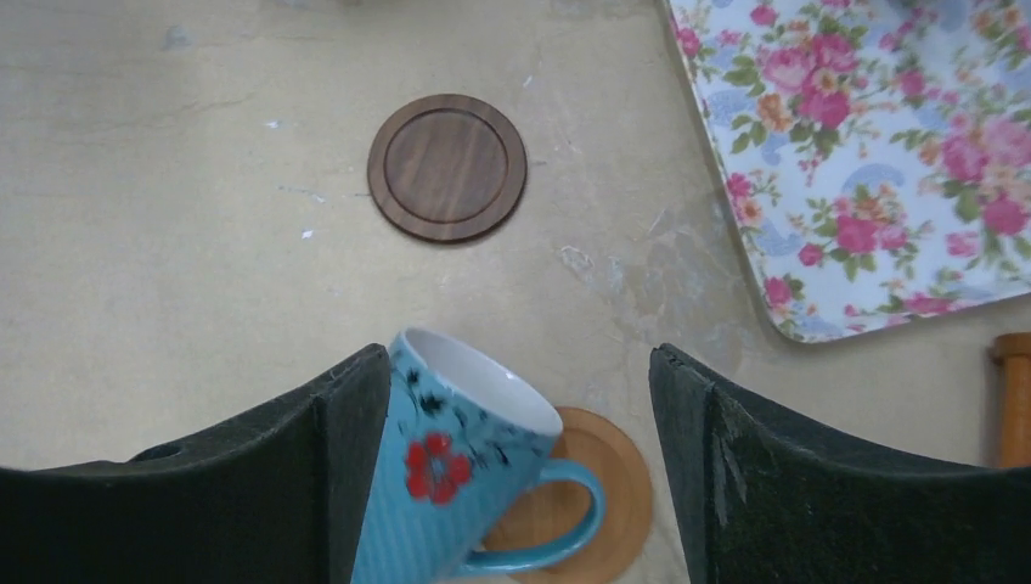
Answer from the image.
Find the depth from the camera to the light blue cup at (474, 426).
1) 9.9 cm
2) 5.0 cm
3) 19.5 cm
3
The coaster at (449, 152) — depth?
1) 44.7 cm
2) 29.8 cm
2
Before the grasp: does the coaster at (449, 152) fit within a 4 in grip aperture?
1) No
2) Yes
2
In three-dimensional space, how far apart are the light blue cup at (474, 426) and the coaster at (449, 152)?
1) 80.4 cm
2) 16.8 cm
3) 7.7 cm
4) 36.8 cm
2
